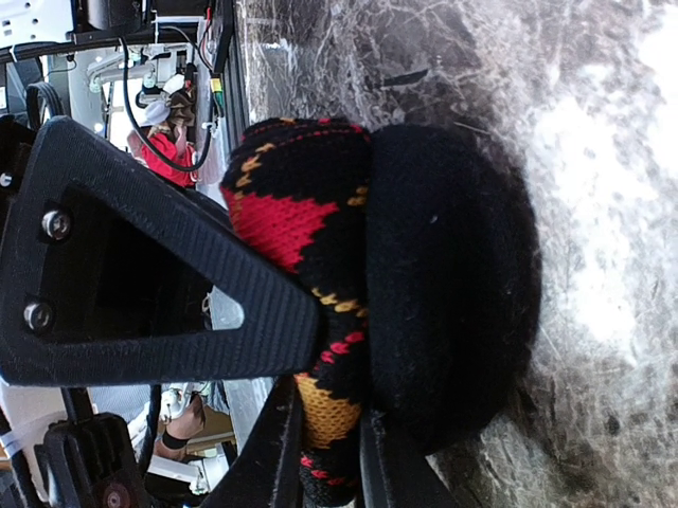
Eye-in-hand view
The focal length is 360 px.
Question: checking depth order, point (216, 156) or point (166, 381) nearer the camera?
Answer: Closer: point (166, 381)

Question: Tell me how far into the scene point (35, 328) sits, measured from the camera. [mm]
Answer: Around 66 mm.

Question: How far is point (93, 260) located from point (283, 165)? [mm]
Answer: It comes to 55 mm.

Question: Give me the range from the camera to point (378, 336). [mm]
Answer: About 65 mm.

